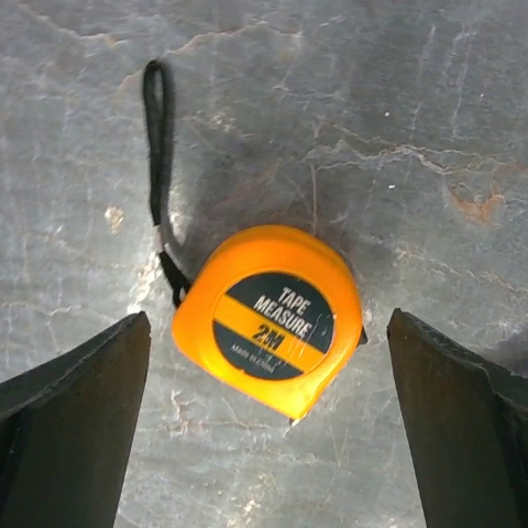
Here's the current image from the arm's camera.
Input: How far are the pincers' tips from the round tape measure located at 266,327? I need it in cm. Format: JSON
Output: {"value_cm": 0.5}
